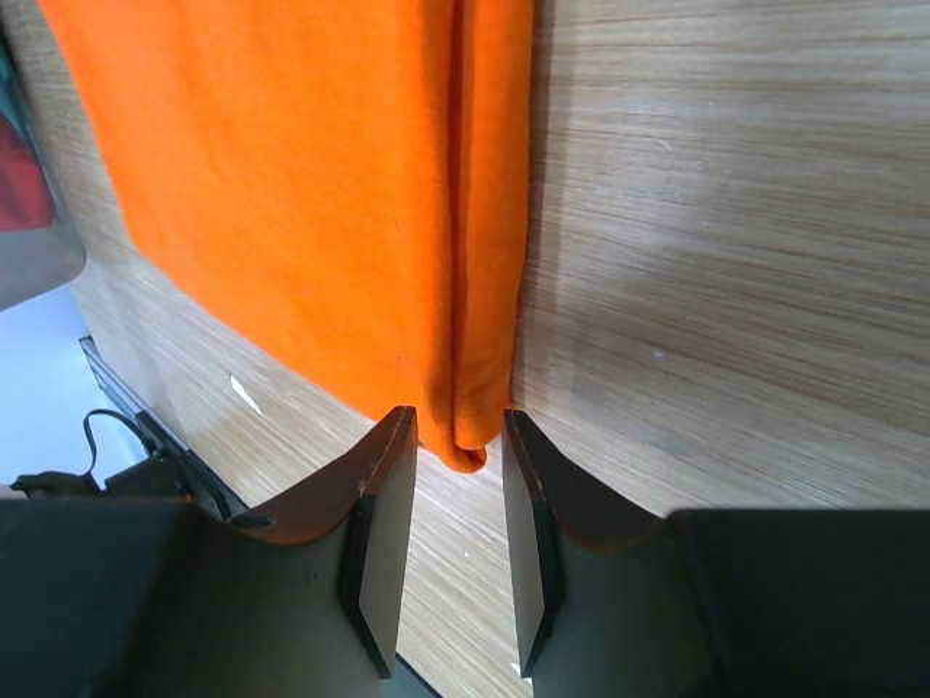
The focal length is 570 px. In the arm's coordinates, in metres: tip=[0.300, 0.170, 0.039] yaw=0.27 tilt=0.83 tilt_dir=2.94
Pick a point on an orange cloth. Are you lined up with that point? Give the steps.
Orange cloth: pixel (317, 160)
Spot straight below the gripper: (475, 405)
Offset right in the picture ≈ -0.060 m
Offset up in the picture ≈ 0.055 m
Picture right, in the arm's axes = (cos(yaw), sin(yaw)) = (cos(0.27), sin(0.27)) = (0.964, 0.267)
Picture up, in the arm's axes = (-sin(yaw), cos(yaw)) = (-0.267, 0.964)
Move = offset right × picture right + offset up × picture up = -0.060 × (0.964, 0.267) + 0.055 × (-0.267, 0.964) = (-0.073, 0.037) m
New position = tip + move = (0.300, 0.170) + (-0.073, 0.037) = (0.227, 0.207) m
Length of the move = √((-0.073)² + 0.037²) = 0.082 m
Lined up (within 0.02 m)? 0.082 ≥ 0.02, so no
